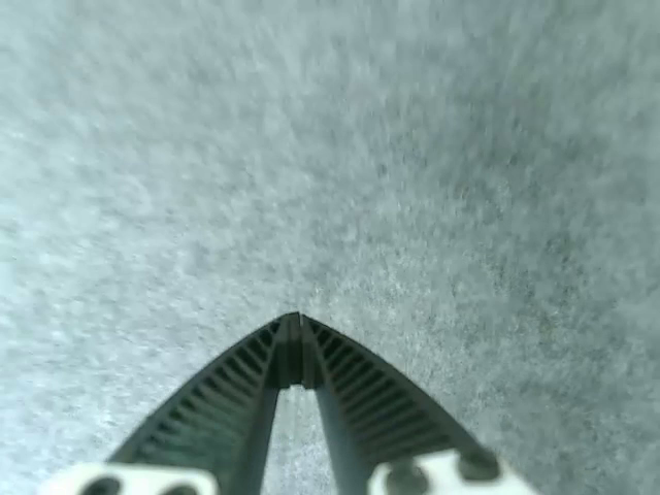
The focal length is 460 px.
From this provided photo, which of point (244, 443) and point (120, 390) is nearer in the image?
point (244, 443)

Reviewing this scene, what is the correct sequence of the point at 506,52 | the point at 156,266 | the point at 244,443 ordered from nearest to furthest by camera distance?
the point at 244,443 < the point at 506,52 < the point at 156,266

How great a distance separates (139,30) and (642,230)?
0.952 ft

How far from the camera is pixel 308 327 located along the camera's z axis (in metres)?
0.13

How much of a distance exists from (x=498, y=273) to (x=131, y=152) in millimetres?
213

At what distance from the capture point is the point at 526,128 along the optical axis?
0.807ft

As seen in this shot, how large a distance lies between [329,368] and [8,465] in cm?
28.0

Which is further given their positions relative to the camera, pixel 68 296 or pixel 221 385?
pixel 68 296

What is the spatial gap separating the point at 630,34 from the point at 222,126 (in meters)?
0.22

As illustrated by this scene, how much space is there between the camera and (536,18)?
0.789 feet

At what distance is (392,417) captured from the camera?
0.294 ft

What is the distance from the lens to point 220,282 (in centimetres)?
26.3

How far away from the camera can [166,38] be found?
10.02 inches

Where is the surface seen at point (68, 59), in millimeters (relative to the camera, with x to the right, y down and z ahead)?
(-145, -105, 259)

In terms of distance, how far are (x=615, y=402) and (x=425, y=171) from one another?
0.16 metres

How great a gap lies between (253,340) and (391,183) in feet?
0.52

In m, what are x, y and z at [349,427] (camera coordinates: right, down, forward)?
(0.004, 0.034, 0.088)

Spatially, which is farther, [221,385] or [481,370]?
[481,370]

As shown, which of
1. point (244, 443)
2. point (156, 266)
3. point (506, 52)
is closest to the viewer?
point (244, 443)

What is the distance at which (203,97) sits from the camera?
256 millimetres

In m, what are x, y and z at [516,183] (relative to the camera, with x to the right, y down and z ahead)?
(0.100, -0.035, 0.249)

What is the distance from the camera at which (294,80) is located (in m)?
0.25

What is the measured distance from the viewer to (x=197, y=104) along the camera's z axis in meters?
0.26
